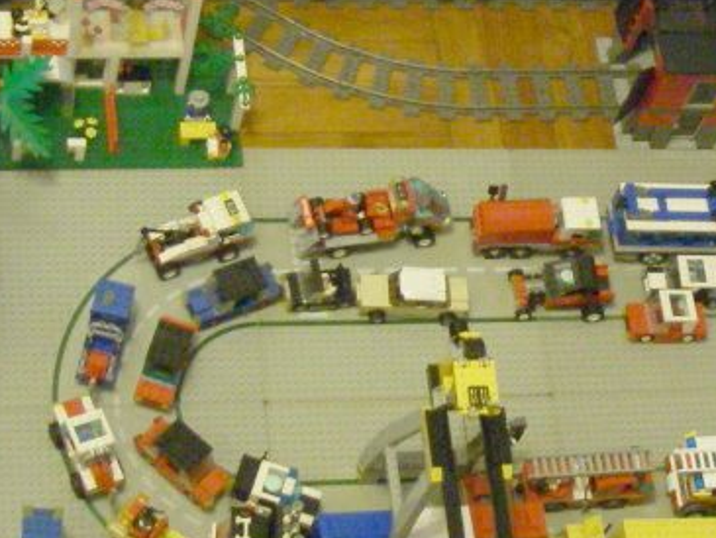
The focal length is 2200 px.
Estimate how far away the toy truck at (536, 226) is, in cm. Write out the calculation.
Endpoints: (470, 229), (602, 218)
Real span ≈ 12.4 cm
Apparent span = √((602 - 470)² + (229 - 218)²) = 132 px
Distance from the camera = focal length · real span / apparent span = 2200 · 12.4 / 132 = 206.7 cm
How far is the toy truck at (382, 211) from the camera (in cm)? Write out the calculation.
Endpoints: (294, 222), (450, 209)
Real span ≈ 14.3 cm
Apparent span = √((450 - 294)² + (222 - 209)²) = 157 px
Distance from the camera = focal length · real span / apparent span = 2200 · 14.3 / 157 = 200.4 cm
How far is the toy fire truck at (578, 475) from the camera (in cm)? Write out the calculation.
Endpoints: (517, 485), (656, 474)
Real span ≈ 12.3 cm
Apparent span = √((656 - 517)² + (485 - 474)²) = 139 px
Distance from the camera = focal length · real span / apparent span = 2200 · 12.3 / 139 = 194.7 cm
